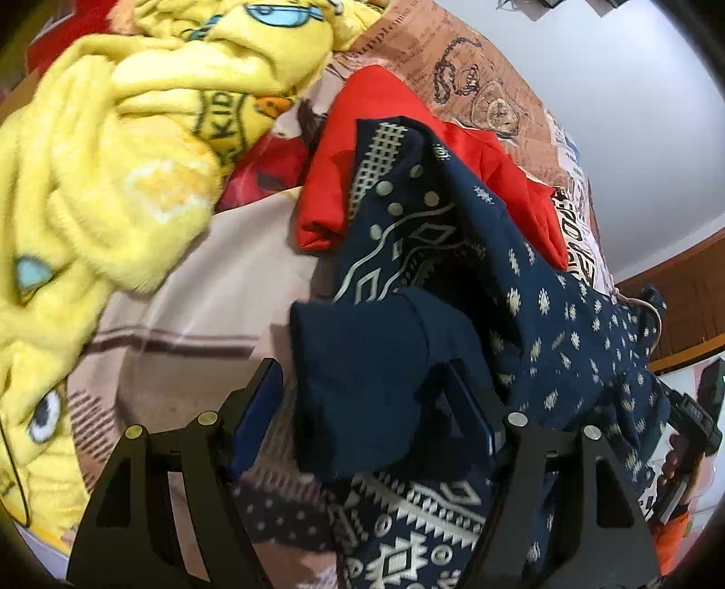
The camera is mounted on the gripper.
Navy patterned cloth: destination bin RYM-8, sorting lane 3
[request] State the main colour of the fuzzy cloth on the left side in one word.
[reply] Yellow
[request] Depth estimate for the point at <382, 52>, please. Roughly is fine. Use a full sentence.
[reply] Along the camera's viewing axis, the point at <382, 52> is 0.26 metres out.
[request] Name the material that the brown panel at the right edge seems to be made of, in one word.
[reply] Wood
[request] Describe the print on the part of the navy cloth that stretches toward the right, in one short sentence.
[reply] It has small, pale star-like or flower-like shapes scattered over it.
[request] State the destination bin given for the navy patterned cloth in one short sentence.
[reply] The navy patterned cloth should go to bin RYM-8.
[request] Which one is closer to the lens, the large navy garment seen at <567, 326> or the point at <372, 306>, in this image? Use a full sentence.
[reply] Depth-wise, of the large navy garment seen at <567, 326> and the point at <372, 306>, the nearer is the point at <372, 306>.
